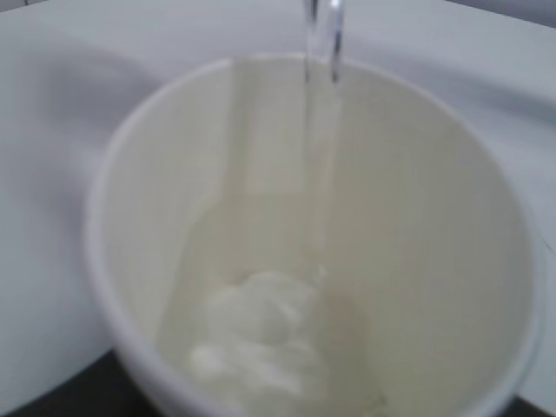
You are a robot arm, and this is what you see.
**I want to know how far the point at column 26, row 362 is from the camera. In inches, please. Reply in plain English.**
From the viewpoint of this photo, the point at column 26, row 362 is 5.7 inches away.

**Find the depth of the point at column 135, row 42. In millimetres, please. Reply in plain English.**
The point at column 135, row 42 lies at roughly 370 millimetres from the camera.

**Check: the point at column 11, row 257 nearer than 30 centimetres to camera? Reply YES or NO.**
YES

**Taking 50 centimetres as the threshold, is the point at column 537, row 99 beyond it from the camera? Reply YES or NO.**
NO

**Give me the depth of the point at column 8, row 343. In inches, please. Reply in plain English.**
The range from the camera to the point at column 8, row 343 is 5.9 inches.

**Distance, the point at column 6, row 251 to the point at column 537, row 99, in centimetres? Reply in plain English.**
From the point at column 6, row 251 to the point at column 537, row 99 it is 38.6 centimetres.

